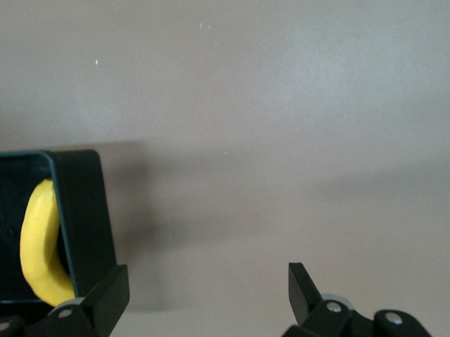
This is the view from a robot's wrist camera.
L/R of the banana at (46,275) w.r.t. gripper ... Left
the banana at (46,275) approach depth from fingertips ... 7 in
